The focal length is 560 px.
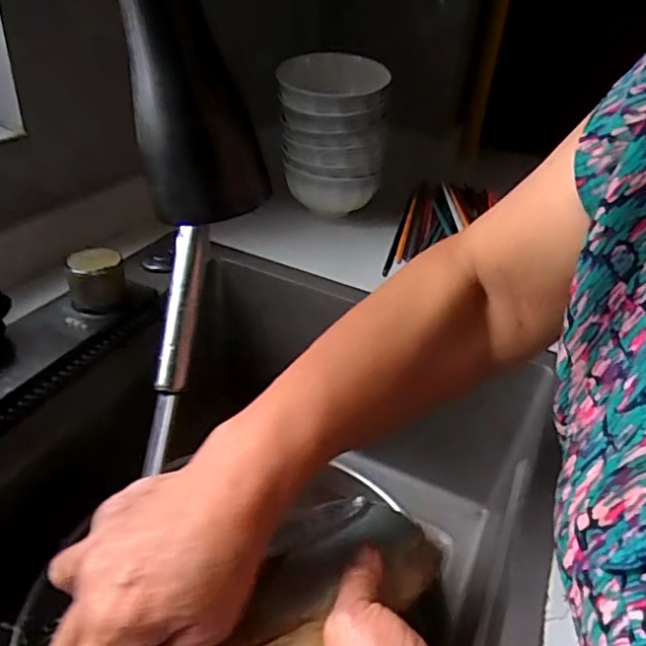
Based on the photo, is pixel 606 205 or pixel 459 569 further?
pixel 459 569

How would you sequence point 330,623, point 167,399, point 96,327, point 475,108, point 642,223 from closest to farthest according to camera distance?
point 642,223 < point 330,623 < point 167,399 < point 96,327 < point 475,108

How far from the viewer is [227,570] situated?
265 millimetres

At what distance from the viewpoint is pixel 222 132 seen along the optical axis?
0.239 metres

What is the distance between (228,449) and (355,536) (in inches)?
4.36

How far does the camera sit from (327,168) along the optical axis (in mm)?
639

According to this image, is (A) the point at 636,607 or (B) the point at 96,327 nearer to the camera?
(A) the point at 636,607

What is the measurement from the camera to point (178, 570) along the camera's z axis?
0.263 m

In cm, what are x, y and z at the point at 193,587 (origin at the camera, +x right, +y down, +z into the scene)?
(-5.6, 11.5, 26.1)

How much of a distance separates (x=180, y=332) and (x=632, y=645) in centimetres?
25.8

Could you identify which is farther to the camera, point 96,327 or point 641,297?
point 96,327

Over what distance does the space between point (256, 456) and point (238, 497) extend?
0.020 m

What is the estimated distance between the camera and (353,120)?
605 millimetres

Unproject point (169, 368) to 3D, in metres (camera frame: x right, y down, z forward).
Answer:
(-0.087, 0.025, 0.332)

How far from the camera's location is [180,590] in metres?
0.260

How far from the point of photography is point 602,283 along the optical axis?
242 mm

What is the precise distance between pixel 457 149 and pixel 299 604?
90.0 centimetres

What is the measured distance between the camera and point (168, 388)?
1.095ft

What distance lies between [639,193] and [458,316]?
0.398 feet

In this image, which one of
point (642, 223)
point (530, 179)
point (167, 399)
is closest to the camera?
point (642, 223)

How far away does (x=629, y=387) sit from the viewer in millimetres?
233

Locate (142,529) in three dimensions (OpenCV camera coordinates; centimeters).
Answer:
(-8.4, 9.7, 28.1)

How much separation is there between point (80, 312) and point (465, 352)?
345 millimetres
